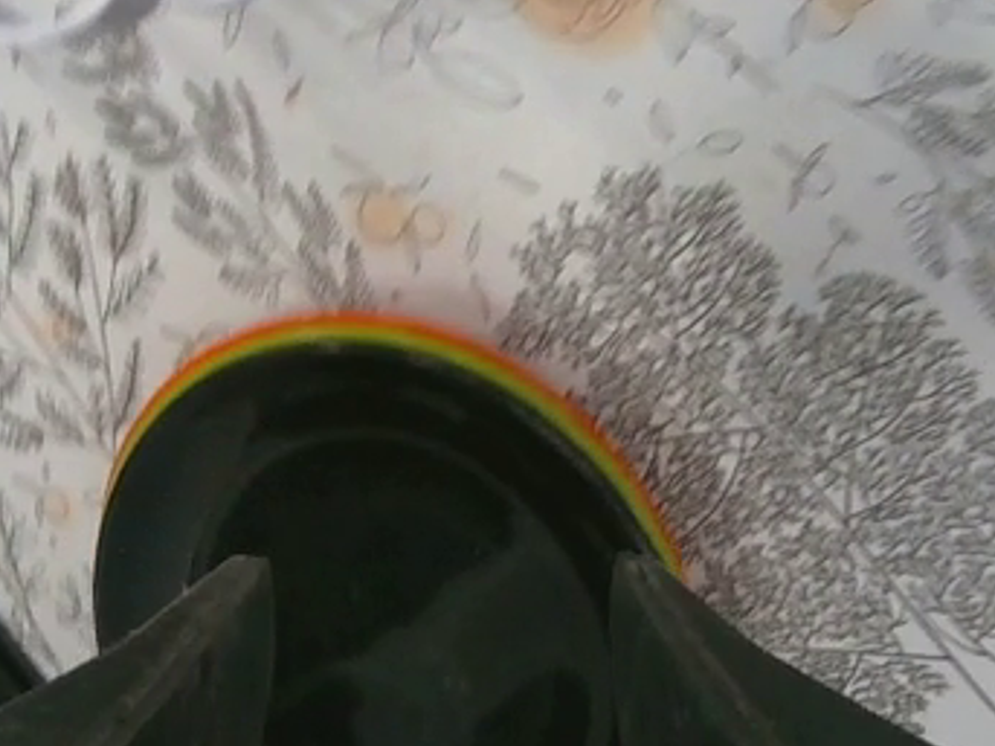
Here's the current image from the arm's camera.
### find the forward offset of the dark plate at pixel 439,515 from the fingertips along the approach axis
6.3 cm

